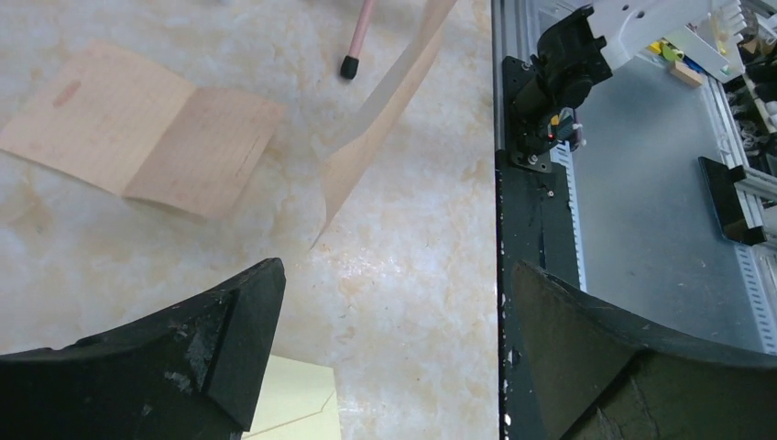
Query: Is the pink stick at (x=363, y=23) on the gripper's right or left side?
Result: Confirmed: left.
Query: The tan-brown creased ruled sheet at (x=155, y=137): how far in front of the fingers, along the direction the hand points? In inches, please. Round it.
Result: Roughly 9 in ahead of the tips.
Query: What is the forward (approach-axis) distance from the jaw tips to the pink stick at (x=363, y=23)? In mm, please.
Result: 398 mm in the pointing direction.
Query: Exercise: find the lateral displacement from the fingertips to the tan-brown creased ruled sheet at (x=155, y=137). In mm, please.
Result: Roughly 230 mm to the left for the tan-brown creased ruled sheet at (x=155, y=137).
